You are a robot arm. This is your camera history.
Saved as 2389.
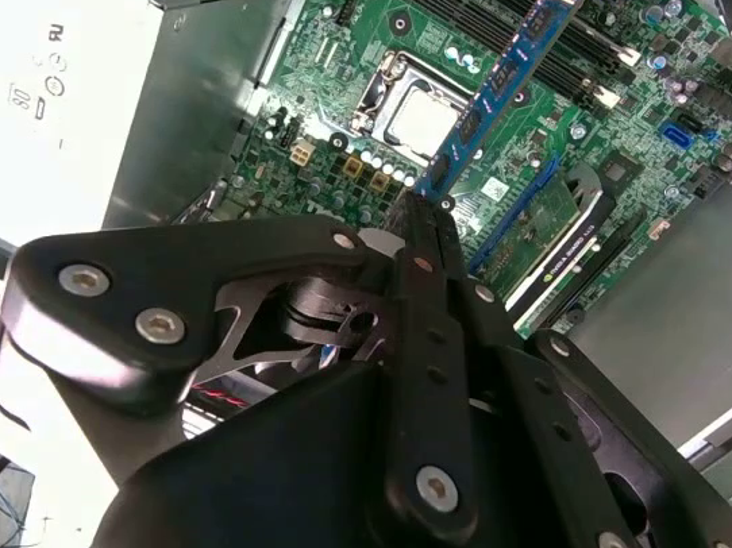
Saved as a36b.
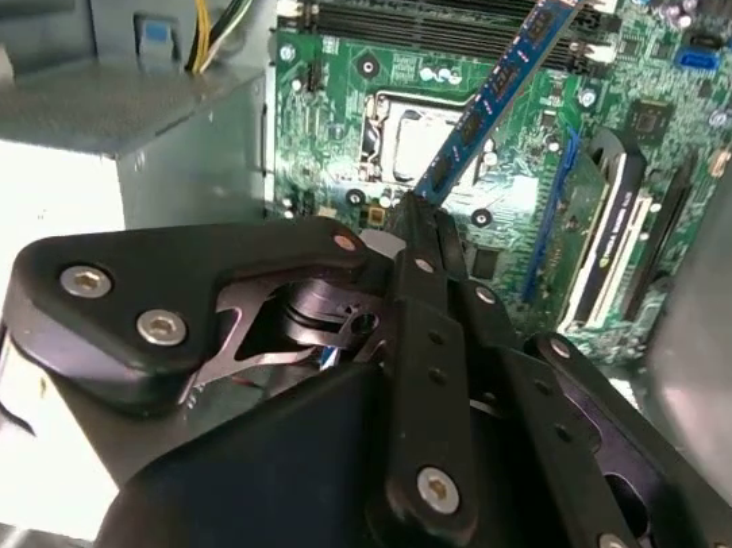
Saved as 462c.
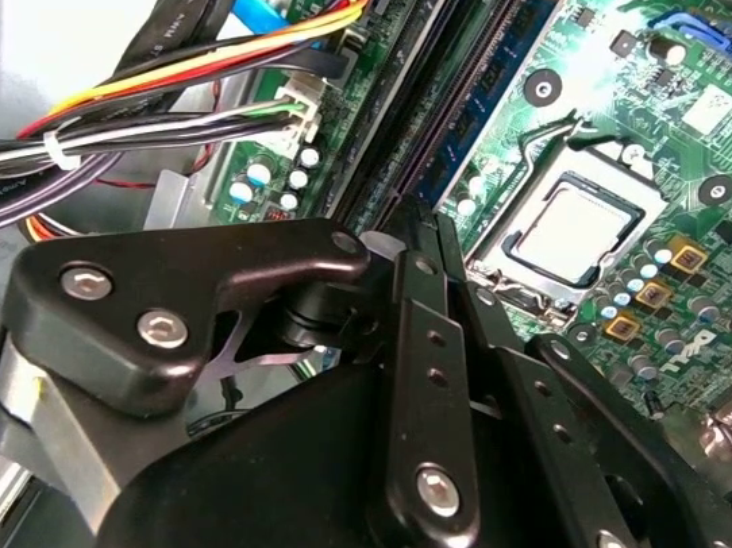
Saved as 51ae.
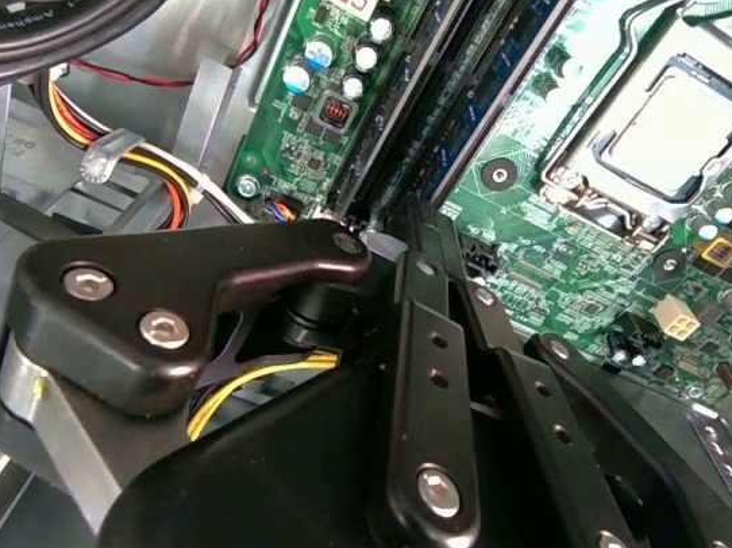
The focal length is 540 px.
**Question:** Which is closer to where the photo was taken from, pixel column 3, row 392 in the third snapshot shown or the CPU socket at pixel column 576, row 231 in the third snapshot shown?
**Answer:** pixel column 3, row 392 in the third snapshot shown

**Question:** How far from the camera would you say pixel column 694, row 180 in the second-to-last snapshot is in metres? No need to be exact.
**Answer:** Pixel column 694, row 180 in the second-to-last snapshot sits about 0.18 m away.

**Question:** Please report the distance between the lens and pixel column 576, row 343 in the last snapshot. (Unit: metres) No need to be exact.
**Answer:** 0.22 m.

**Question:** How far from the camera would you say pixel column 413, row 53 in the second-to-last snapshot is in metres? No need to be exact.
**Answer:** I'd say 0.15 m.

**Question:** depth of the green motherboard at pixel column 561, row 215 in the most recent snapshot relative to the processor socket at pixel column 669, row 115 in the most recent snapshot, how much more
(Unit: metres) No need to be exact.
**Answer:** Something like 0.03 m.

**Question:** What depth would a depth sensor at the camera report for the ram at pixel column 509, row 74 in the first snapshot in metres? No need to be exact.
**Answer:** Its depth is about 0.16 m.

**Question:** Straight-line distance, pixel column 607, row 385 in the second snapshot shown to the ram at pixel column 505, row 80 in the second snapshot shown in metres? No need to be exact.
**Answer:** Roughly 0.10 m in a straight line.

